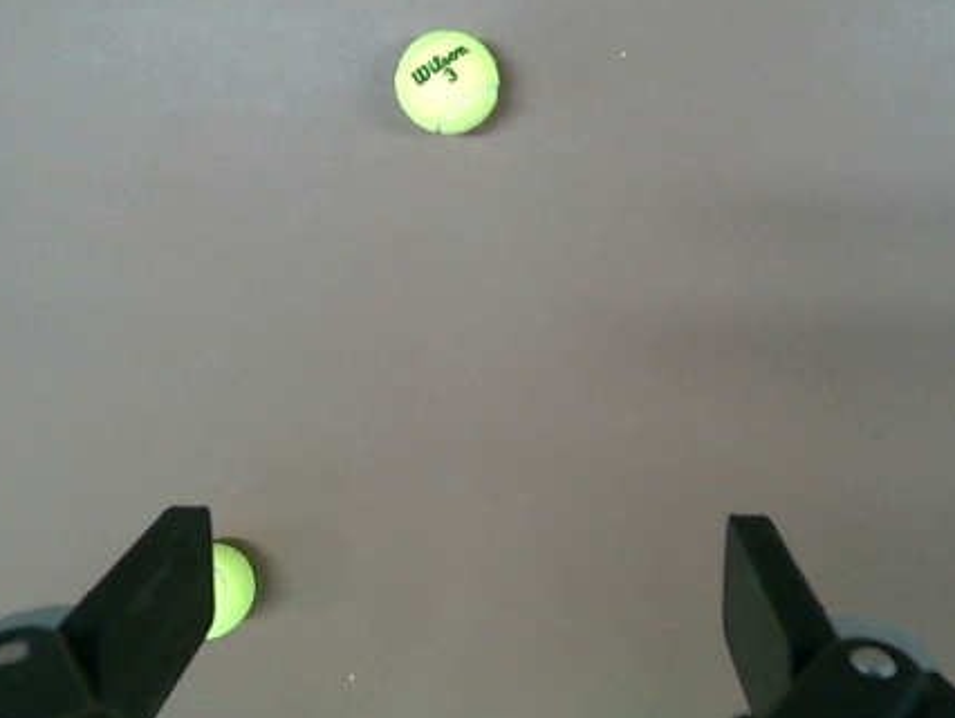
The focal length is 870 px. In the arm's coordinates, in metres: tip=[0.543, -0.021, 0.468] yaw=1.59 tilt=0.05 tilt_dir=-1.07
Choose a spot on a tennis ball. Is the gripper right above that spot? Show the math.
Tennis ball: at (444, 84)
Spot straight below the gripper: (540, 248)
Error right in the image ~ -0.058 m
Error up in the image ~ 0.114 m
Image right, in the arm's axes = (cos(yaw), sin(yaw)) = (cos(1.59), sin(1.59)) = (-0.019, 1.000)
Image up, in the arm's axes = (-sin(yaw), cos(yaw)) = (-1.000, -0.019)
Move = error right * image right + error up * image up = -0.058 * (-0.019, 1.000) + 0.114 * (-1.000, -0.019) = (-0.113, -0.060) m
New position = tip + move = (0.543, -0.021) + (-0.113, -0.060) = (0.430, -0.081) m
Distance to move = sqrt((-0.113)**2 + (-0.060)**2) = 0.128 m
Lined up (within 0.02 m)? 0.128 >= 0.02, so no
